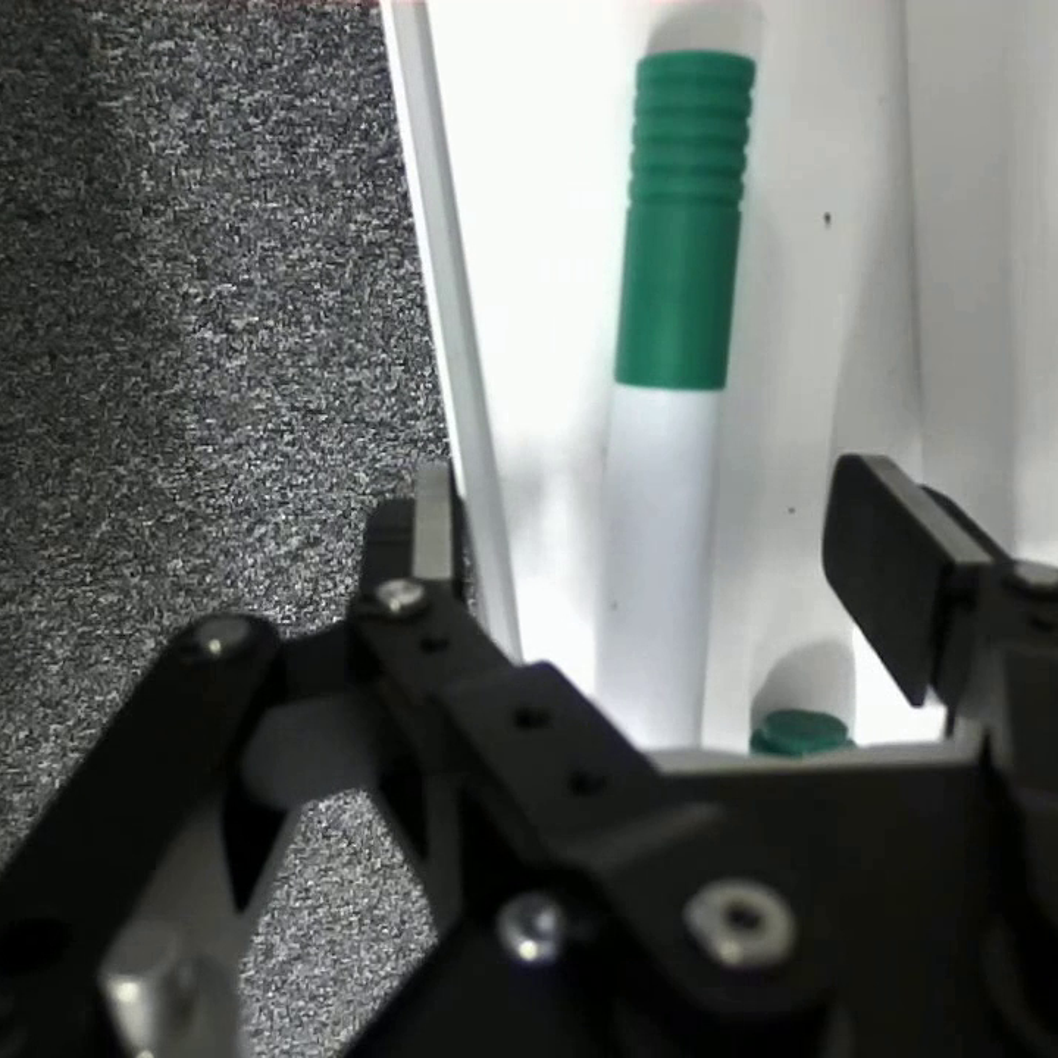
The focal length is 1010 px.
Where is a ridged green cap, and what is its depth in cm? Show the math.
Position in the image: (691, 83)
Edge pixels: (628, 215), (738, 223)
Size in pixels = sqrt((738 - 628)**2 + (223 - 215)**2) = 110 px
Physical size ~ 1.5 cm
Distance = focal length * physical size / size in pixels = 1010 * 1.5 / 110 = 13.8 cm
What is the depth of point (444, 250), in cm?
14.4
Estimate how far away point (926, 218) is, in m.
0.15
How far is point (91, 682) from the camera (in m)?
0.78
